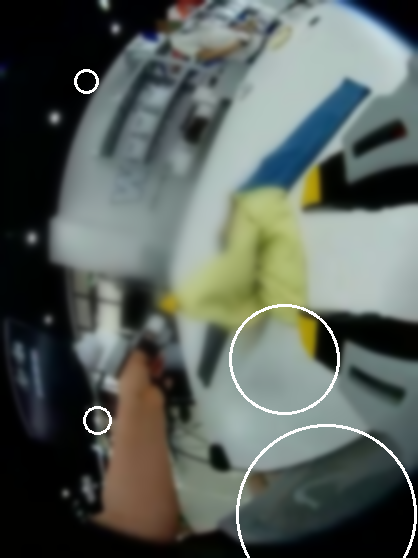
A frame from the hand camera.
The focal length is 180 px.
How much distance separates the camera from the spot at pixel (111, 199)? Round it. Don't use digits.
two hundred nineteen centimetres
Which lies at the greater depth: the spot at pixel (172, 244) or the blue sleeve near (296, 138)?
the spot at pixel (172, 244)
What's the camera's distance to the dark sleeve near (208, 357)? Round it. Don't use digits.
forty-eight centimetres
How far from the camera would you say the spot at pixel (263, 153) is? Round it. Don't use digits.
forty-one centimetres
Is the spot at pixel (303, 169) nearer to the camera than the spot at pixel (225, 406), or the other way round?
the spot at pixel (303, 169)
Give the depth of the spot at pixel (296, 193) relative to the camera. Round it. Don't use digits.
twenty-nine centimetres
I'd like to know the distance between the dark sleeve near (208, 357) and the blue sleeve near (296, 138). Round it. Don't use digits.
fifty-nine centimetres
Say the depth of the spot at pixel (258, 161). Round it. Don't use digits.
forty-three centimetres
